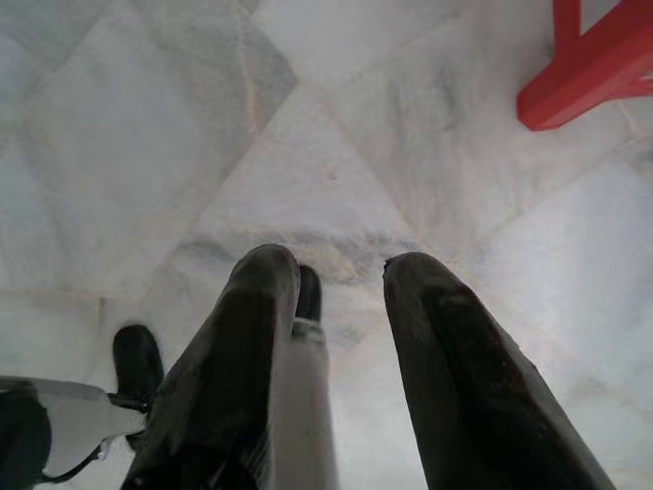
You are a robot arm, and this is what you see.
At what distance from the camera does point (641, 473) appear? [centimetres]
64.4 cm

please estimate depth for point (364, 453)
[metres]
0.654 m

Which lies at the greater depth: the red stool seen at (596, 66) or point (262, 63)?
Point (262, 63)

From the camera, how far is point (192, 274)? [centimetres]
66.1 cm

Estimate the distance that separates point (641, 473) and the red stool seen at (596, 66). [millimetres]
619 mm

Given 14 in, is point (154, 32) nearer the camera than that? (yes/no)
No

